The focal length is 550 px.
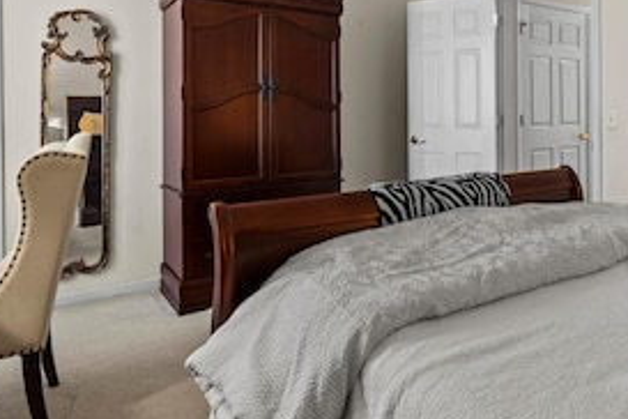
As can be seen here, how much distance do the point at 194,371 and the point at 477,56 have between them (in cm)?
299

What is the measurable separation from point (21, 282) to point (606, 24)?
10.1 feet

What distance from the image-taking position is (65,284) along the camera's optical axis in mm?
3759

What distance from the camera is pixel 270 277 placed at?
165cm

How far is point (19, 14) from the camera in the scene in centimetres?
338

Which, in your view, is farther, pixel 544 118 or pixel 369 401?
pixel 544 118

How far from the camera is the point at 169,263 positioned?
149 inches

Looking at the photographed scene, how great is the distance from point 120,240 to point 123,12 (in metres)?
1.44

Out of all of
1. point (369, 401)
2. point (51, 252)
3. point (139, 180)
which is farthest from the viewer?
point (139, 180)

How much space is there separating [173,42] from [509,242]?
2623 millimetres

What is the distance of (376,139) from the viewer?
15.0 ft

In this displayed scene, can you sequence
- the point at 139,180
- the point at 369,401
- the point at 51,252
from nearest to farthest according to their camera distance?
the point at 369,401 < the point at 51,252 < the point at 139,180

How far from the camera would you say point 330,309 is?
1.28 m

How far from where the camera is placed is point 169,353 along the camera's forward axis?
3007 millimetres

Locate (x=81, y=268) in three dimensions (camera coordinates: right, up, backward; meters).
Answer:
(-1.35, -0.29, -3.78)

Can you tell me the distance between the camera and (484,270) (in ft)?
4.42

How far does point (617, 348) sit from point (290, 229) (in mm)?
947

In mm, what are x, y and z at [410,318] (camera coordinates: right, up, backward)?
(218, -217, -1206)

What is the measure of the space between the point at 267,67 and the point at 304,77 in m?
0.27

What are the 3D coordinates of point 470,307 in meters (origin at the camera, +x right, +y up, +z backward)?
(0.37, -0.21, -1.29)

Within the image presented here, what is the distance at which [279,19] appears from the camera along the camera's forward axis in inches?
138
